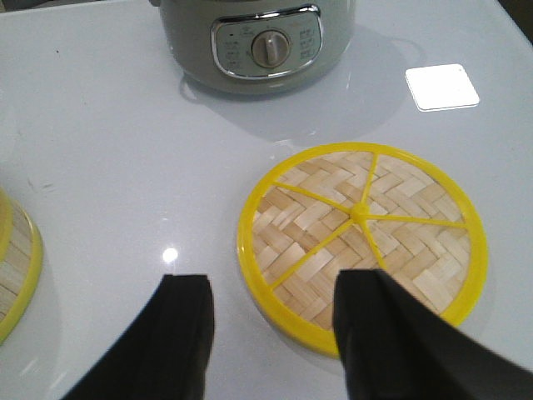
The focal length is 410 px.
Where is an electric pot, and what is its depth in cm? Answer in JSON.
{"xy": [239, 46], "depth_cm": 43.9}
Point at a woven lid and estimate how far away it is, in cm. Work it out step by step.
Pixel: (343, 206)
Opposite edges: (242, 272), (475, 213)
Size in pixels = sqrt((475 - 242)^2 + (272 - 213)^2) = 240 px
Physical size ≈ 21.9 cm
Depth = focal length * physical size / size in pixels = 410 * 21.9 / 240 = 37.4 cm
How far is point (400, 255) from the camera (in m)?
0.343
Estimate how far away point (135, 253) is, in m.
0.404
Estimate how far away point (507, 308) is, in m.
0.346
